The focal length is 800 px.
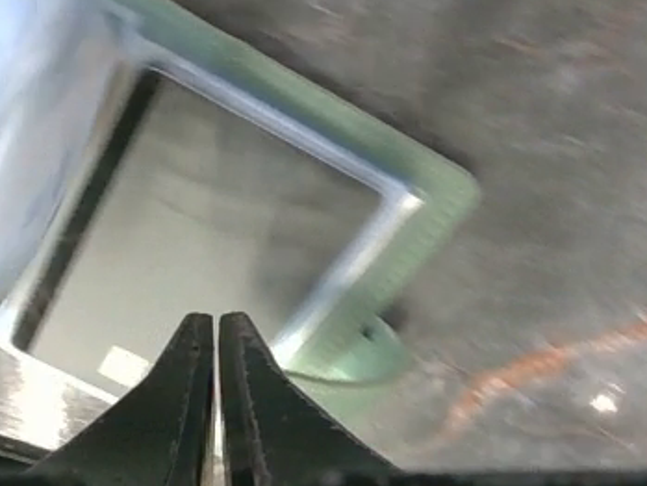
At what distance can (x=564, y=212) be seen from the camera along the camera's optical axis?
168mm

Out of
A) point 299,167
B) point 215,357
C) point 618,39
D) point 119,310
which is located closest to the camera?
point 215,357

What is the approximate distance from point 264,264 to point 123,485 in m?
0.111

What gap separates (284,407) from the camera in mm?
97

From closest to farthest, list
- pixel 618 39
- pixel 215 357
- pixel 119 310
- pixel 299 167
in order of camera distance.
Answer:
pixel 215 357 < pixel 618 39 < pixel 299 167 < pixel 119 310

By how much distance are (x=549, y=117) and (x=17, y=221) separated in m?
0.113

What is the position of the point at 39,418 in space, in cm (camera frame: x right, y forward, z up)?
(-8.2, 22.2, -5.0)

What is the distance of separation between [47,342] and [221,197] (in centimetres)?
6.6

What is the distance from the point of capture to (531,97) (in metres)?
0.155

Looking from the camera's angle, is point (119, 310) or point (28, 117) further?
point (119, 310)

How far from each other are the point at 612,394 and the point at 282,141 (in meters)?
0.097

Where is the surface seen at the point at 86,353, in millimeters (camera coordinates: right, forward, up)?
(-62, 202, -29)

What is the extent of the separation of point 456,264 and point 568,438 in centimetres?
5.8

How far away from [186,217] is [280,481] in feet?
0.360

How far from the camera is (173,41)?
6.09 inches

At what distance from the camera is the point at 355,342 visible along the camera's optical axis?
0.192m

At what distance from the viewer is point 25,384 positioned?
21.5 centimetres

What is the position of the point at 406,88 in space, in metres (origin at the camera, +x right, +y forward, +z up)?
(0.015, 0.156, 0.030)

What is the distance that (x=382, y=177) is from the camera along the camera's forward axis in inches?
6.57

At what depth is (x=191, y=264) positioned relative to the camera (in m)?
0.184

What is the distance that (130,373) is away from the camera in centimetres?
20.4

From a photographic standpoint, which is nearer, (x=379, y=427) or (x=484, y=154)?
(x=484, y=154)

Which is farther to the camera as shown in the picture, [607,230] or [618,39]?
[607,230]
